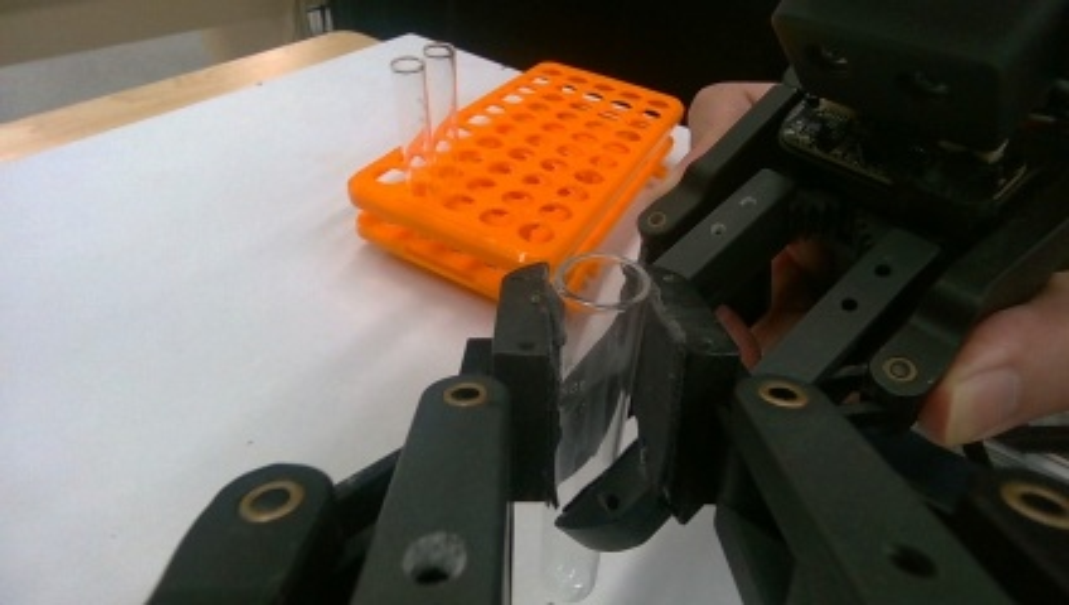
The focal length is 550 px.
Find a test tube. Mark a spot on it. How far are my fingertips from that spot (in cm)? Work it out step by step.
Where the fingertips would meet: pixel (583, 333), depth ≈ 11.2 cm
Test tube: pixel (407, 66), depth ≈ 23.8 cm
Forward = object depth - fingertip depth = 23.8 - 11.2 = 12.6 cm
Right of the fingertips ≈ -6.5 cm
Down from the fingertips ≈ -10.9 cm
Total distance = √(forward² + right² + down²) = √(12.6² + (-6.5)² + (-10.9)²) = 17.9 cm
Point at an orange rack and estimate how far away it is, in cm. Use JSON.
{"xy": [513, 200], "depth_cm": 29.5}
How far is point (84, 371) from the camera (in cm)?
23.7
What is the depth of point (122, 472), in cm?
20.7
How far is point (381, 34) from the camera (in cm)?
137.1
